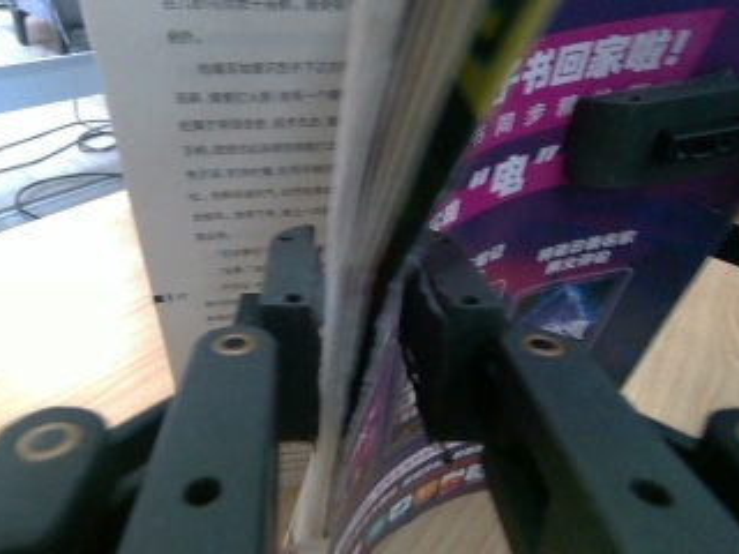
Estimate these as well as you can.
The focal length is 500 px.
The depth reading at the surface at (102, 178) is 168.1 cm.
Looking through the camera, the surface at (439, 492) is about 23.7 cm away.
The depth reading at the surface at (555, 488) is 5.7 cm.
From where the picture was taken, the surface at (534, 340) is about 7.6 cm away.
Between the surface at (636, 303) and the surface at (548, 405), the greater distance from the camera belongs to the surface at (636, 303).
